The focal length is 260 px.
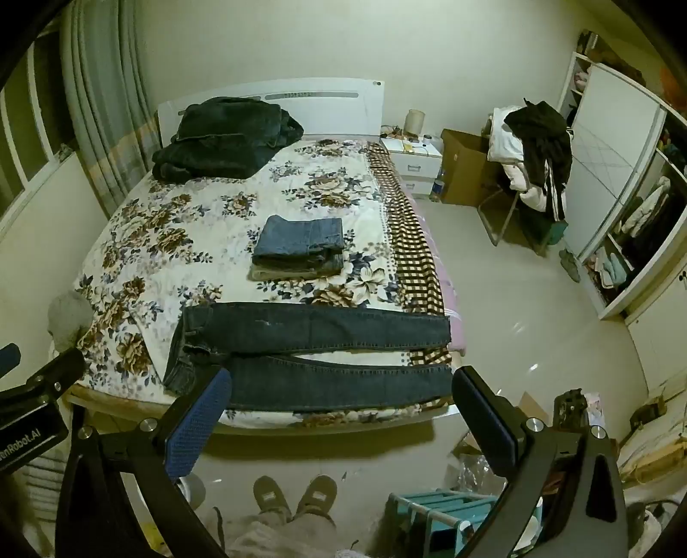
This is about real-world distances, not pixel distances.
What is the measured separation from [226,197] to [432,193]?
162.6 cm

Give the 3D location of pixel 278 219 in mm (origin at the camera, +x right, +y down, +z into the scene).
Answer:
(-232, -247, 901)

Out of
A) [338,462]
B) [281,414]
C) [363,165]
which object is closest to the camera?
[281,414]

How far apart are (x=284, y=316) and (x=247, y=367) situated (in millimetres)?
190

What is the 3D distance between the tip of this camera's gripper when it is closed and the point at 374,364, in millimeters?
630

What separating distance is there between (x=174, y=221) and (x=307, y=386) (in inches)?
37.39

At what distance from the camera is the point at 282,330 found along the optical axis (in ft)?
2.447

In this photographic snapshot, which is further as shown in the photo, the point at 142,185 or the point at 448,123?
the point at 448,123

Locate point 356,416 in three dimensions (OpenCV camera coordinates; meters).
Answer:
(0.035, 0.358, 0.664)

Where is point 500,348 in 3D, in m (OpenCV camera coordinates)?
(0.897, 0.349, 1.282)

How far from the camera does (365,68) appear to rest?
1.394 meters

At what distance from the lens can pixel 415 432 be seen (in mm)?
993

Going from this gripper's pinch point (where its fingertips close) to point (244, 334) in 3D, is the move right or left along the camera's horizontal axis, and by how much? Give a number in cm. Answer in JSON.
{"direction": "left", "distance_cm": 29.3}

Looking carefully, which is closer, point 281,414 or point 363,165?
point 281,414

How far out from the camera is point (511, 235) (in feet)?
6.238

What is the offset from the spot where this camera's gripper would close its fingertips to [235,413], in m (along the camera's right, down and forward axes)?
(-0.301, 0.313, 0.493)

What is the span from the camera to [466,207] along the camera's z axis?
6.753ft

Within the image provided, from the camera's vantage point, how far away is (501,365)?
1221 millimetres

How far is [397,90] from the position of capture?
5.093 ft

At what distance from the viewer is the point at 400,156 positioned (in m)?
1.678

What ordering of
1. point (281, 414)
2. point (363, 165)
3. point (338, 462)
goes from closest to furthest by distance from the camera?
point (281, 414) → point (338, 462) → point (363, 165)

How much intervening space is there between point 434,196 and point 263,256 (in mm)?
1743

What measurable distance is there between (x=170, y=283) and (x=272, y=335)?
0.458 meters

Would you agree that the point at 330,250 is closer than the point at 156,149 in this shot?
Yes

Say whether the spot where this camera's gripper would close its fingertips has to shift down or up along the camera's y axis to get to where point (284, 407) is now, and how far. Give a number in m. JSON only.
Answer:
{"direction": "down", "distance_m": 0.288}

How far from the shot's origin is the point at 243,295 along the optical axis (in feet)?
2.636

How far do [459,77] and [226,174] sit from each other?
1892mm
